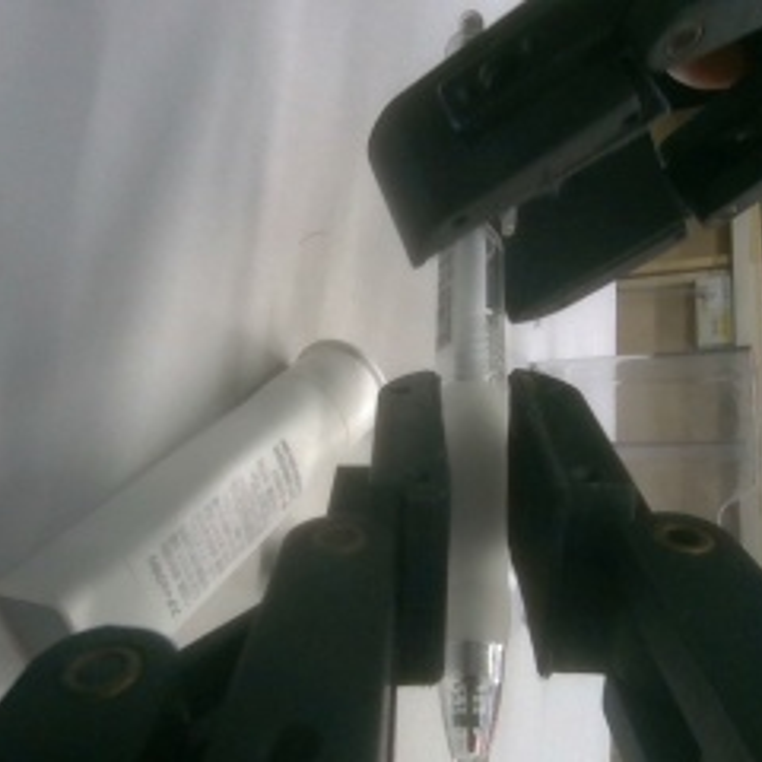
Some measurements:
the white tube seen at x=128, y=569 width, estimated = 0.9 inches.
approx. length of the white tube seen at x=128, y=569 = 3.4 inches.
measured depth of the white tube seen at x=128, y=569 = 4.2 inches.
